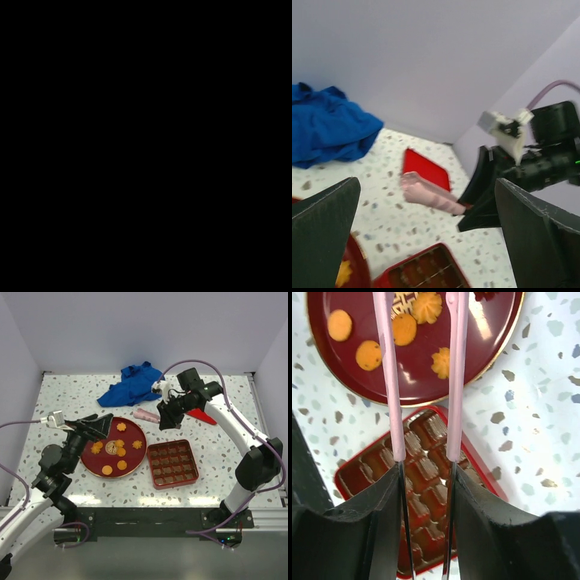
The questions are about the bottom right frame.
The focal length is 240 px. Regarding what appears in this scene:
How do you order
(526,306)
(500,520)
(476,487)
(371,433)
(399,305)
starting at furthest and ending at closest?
(371,433), (399,305), (526,306), (476,487), (500,520)

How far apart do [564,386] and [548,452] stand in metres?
0.085

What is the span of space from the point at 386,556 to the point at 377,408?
0.298 m

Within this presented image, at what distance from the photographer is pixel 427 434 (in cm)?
33.5

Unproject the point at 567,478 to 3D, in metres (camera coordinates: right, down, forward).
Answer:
(0.171, 0.055, 0.308)

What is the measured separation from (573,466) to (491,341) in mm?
192

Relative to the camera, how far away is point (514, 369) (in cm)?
30.8

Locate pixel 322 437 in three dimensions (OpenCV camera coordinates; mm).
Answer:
(-190, 2, 390)

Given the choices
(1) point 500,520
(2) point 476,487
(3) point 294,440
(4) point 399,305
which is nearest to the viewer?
(1) point 500,520

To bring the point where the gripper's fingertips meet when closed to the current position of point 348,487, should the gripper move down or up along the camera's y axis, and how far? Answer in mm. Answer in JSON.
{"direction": "down", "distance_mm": 54}

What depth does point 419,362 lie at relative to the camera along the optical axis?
33.3 centimetres

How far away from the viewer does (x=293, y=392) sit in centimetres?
39.3

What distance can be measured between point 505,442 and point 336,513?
28.1 centimetres

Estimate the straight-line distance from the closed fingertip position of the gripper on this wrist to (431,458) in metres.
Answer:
0.185

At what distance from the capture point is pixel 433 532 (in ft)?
1.145

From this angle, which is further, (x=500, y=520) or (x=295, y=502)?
(x=295, y=502)

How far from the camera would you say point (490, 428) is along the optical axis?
1.064 feet

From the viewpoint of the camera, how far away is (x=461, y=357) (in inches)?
4.37

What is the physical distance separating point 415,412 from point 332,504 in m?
0.242

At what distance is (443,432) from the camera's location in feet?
1.083

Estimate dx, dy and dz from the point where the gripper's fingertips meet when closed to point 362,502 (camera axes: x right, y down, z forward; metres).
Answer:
(-0.021, 0.004, -0.065)

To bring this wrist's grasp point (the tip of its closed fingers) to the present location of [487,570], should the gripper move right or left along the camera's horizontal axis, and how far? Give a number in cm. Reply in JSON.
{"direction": "right", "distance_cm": 2.0}

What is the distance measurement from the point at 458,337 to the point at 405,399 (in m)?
0.241

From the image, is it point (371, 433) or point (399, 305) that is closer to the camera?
point (399, 305)

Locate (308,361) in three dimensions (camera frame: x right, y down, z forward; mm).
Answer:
(-210, -121, 379)

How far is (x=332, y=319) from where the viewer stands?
34.8 centimetres

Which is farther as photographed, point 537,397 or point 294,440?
point 294,440
